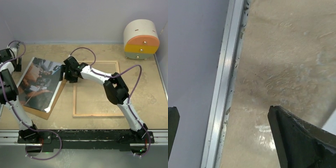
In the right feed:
Of the two, point <250, 70> and point <219, 140>, the one nearest the camera is point <250, 70>.
Of the two, point <284, 42> and the aluminium rail at <225, 74>, the one nearest the camera is point <284, 42>.
Of the two, point <217, 58> and point <282, 81>, the one nearest the camera is point <282, 81>.
In the real scene, point <250, 70> and the aluminium rail at <225, 74> are separated by 1.2 inches, point to point.
The picture puts point <243, 148> at a depth of 7.7 inches.
Measured in 3D, the distance from point <241, 72> to point <219, 140> is 3.6 inches.
The camera is separated from point <241, 72> by 7.2 inches.
